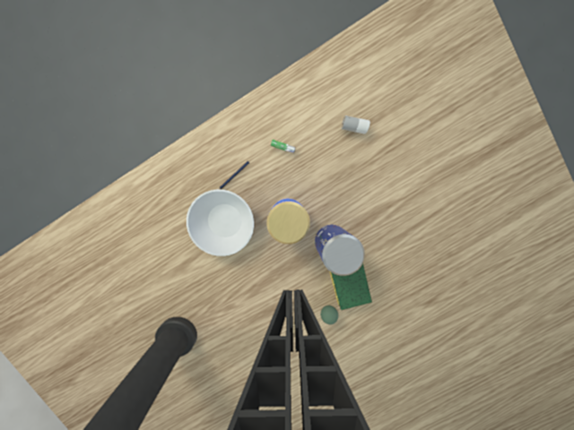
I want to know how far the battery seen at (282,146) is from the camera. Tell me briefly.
Estimated at 0.444 metres.
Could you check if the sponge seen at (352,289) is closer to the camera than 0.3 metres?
no
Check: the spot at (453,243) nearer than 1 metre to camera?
yes
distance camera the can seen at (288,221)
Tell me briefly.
Roughly 0.367 metres.
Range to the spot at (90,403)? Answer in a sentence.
It's roughly 0.531 metres from the lens.
